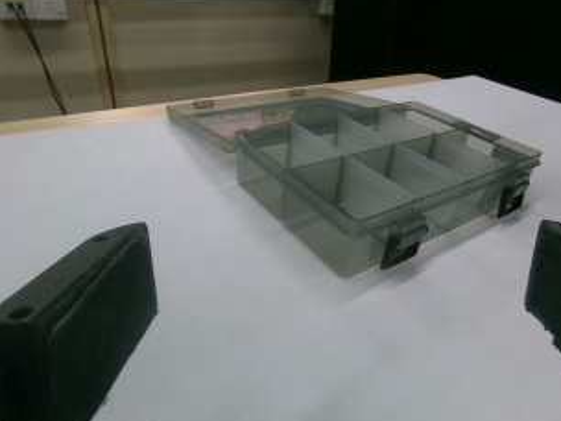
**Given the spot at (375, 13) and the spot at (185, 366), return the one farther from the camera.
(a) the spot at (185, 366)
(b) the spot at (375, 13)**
b

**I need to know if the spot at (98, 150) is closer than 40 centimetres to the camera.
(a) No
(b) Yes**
b

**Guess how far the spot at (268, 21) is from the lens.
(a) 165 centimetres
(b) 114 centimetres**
a

